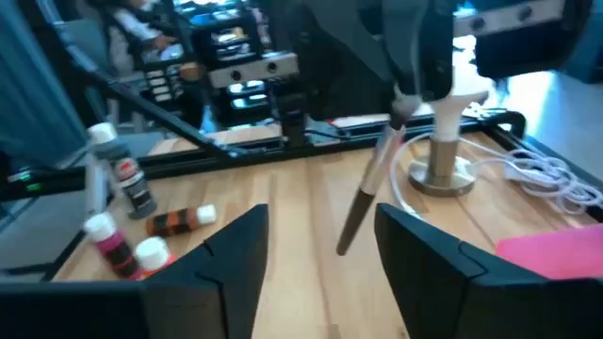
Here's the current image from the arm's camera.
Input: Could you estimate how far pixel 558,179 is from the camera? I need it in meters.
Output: 0.401 m
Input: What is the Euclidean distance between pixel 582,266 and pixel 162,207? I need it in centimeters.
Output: 57.8 cm
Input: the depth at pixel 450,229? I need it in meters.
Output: 0.401 m
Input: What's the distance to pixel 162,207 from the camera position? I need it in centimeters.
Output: 53.7 cm
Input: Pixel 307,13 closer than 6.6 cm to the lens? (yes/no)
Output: no
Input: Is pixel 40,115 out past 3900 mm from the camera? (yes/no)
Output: no
